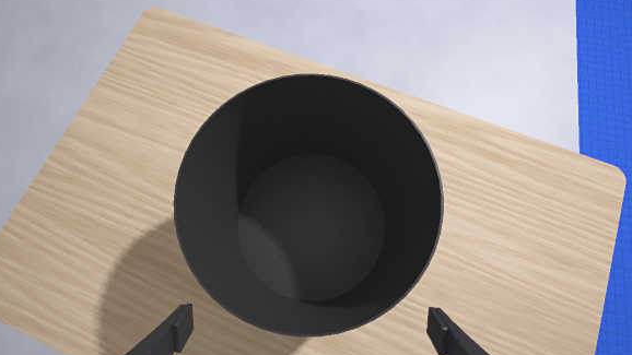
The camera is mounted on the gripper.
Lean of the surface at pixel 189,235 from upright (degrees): 2°
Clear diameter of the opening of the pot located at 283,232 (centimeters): 17 cm
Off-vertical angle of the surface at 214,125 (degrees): 3°
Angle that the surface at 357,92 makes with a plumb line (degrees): 2°
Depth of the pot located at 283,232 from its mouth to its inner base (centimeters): 14 cm
